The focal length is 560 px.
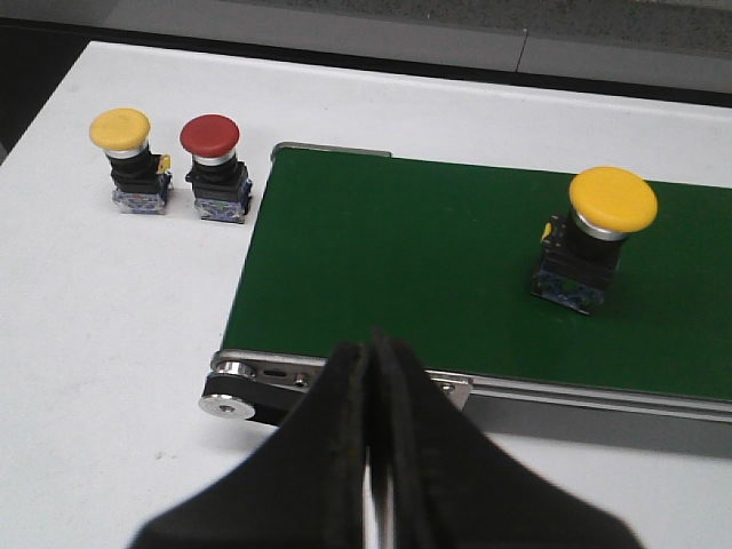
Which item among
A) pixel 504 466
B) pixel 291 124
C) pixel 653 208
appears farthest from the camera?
pixel 291 124

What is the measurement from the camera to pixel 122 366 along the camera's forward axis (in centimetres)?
34.7

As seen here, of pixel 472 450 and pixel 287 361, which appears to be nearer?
pixel 472 450

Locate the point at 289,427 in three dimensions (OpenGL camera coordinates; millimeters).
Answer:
(-11, -25, -79)

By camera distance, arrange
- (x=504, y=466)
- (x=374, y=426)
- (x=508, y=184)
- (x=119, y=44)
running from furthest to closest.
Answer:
(x=119, y=44)
(x=508, y=184)
(x=374, y=426)
(x=504, y=466)

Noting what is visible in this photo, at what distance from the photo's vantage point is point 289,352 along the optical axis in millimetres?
283

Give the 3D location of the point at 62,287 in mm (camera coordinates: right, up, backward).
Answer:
(-205, -26, -380)

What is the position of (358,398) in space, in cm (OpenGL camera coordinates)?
(-0.1, -2.4, -9.1)

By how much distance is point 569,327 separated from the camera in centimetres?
29.7

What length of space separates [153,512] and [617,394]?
9.67 inches

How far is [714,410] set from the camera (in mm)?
276

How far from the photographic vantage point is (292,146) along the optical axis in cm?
37.3

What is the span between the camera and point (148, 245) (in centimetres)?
40.4

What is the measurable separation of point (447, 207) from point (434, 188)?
0.018 m

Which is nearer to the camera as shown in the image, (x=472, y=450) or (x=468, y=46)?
(x=472, y=450)

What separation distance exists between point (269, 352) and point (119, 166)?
0.189 meters

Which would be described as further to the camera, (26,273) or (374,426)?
(26,273)

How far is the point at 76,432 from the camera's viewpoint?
32.2cm

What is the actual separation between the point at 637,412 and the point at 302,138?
1.069ft

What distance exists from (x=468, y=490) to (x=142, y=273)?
1.203 feet

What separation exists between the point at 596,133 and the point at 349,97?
22.2 cm

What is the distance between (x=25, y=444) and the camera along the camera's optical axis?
0.317 meters

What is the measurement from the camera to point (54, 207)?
16.64 inches
